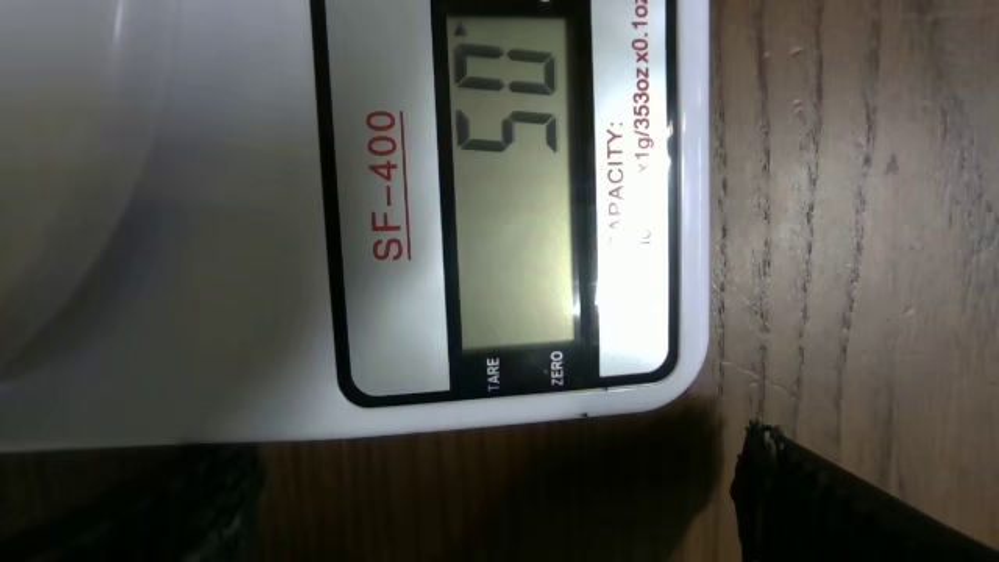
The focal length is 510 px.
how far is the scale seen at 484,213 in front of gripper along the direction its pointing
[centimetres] Approx. 0.7 centimeters.
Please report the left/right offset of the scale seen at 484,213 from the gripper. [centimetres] Left 0.2 centimeters.
